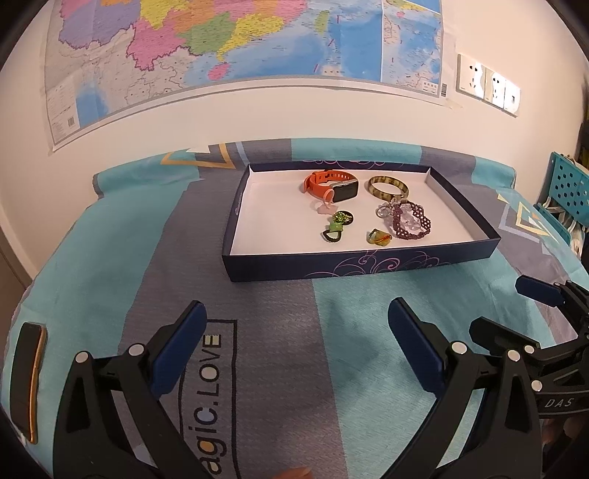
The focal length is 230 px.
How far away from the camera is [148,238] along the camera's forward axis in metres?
0.234

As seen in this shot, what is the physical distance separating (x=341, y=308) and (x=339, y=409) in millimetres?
80

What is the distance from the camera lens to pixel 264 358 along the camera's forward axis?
138mm

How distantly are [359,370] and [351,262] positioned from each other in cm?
8.6

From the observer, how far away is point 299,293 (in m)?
0.181

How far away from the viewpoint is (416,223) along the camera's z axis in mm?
236

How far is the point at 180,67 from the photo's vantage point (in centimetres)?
26.6

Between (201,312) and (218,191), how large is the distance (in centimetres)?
24.3

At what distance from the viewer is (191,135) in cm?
34.7

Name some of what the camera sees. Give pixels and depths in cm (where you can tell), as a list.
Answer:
- green-charm hair tie (337, 227)
- teal perforated bin (567, 188)
- olive bangle (388, 186)
- purple beaded bracelet (411, 221)
- small yellow-green ring (379, 238)
- shallow dark blue tray (331, 267): 18.3 cm

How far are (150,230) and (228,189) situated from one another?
0.126m

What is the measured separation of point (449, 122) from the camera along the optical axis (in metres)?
0.346

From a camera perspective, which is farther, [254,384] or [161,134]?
[161,134]

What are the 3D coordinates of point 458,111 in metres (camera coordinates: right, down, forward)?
(0.340, -0.264, 0.329)

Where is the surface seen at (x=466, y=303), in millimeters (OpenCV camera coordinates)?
(157, 61, 160)

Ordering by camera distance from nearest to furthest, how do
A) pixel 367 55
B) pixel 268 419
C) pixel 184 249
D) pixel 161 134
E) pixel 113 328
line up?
pixel 268 419
pixel 113 328
pixel 184 249
pixel 367 55
pixel 161 134

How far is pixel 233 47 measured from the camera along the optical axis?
0.851 ft

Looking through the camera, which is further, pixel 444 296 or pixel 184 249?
pixel 184 249
